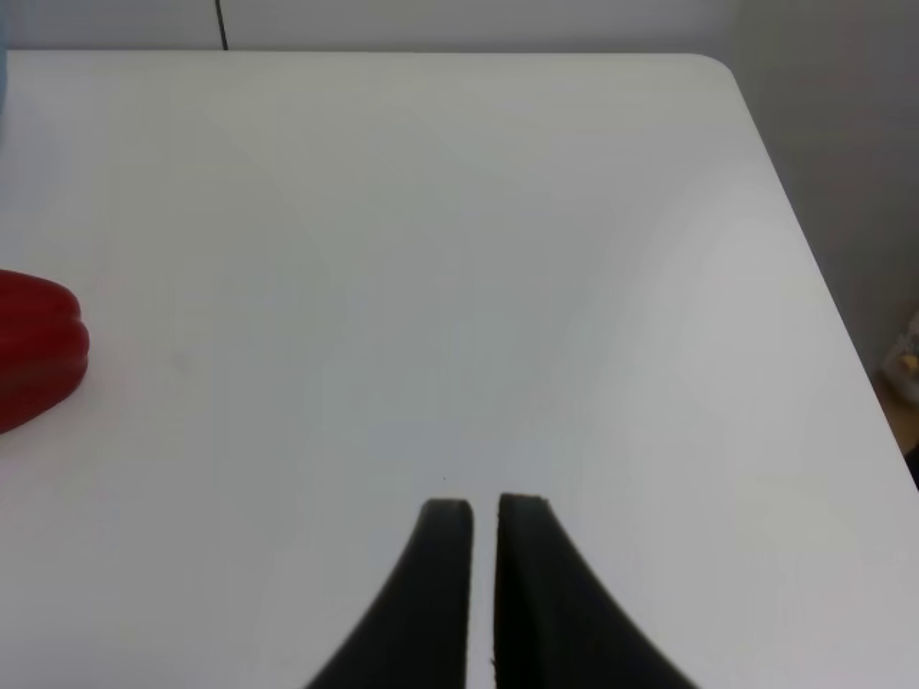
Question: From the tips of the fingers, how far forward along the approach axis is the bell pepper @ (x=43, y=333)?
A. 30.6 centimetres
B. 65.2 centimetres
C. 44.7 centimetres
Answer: A.

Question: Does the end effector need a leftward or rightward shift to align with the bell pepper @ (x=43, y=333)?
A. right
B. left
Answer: B.

